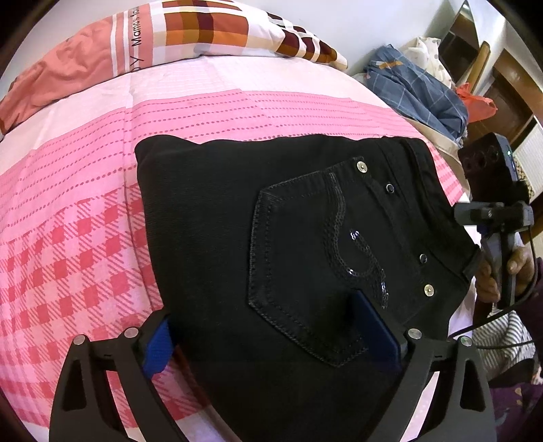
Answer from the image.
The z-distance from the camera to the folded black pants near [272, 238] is 102 mm.
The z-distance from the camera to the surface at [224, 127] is 188 mm.
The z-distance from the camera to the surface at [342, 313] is 99 mm.
